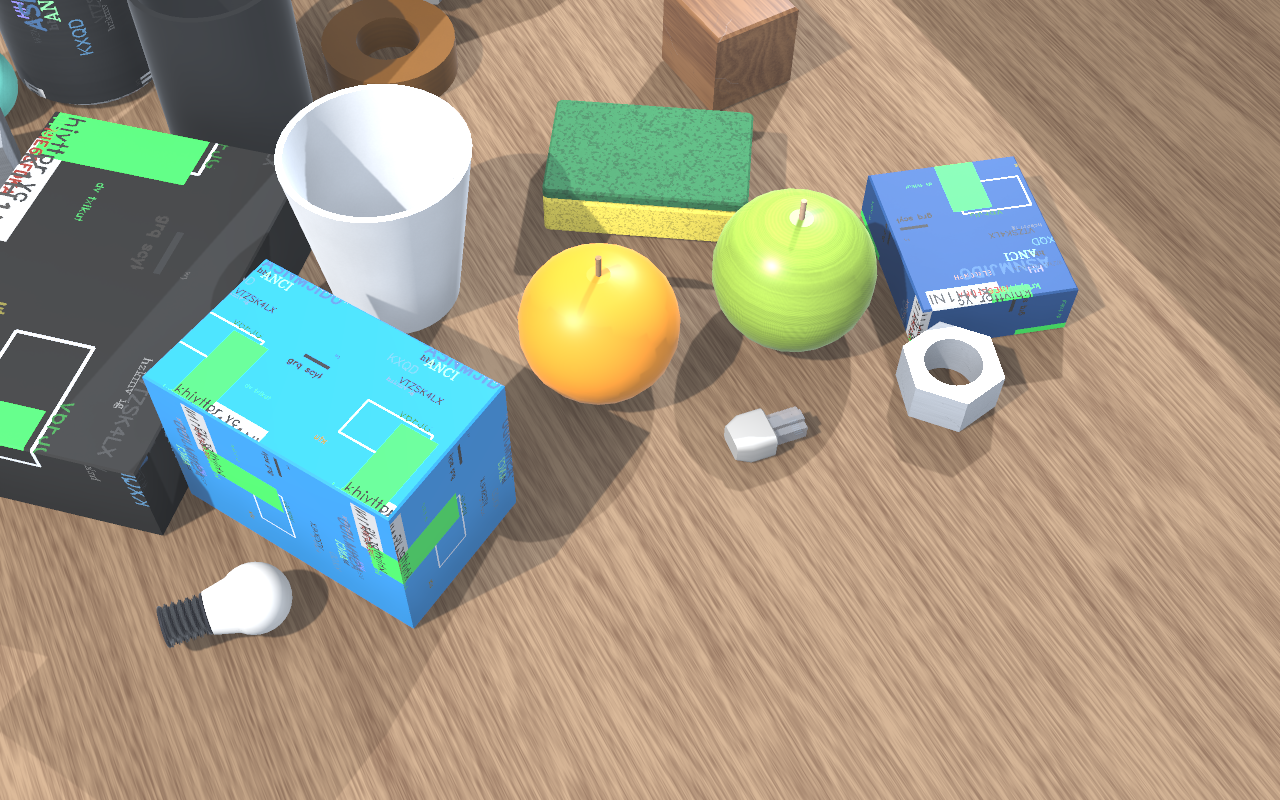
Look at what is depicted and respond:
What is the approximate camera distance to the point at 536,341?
599 millimetres

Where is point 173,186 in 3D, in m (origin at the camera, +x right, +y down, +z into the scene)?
(-0.203, -0.093, 0.646)

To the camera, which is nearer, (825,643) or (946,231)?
(825,643)

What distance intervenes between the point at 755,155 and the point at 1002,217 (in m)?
0.127

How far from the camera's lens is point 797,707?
1.818ft

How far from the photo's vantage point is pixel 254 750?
21.30 inches

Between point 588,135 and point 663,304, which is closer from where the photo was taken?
point 663,304

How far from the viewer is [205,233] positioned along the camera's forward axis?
0.630 metres

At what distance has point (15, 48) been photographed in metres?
0.713

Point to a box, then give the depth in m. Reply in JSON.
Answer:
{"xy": [338, 438], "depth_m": 0.525}

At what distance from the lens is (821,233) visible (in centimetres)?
60.9

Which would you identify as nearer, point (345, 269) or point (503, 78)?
point (345, 269)

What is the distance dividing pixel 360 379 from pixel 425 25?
277 mm

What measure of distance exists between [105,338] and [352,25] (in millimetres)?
235

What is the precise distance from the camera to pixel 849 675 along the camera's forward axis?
562 mm

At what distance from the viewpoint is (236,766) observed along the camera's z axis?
0.537m

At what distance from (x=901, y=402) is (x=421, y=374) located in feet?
0.705

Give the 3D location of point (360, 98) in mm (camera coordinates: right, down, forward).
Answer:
(-118, -127, 628)
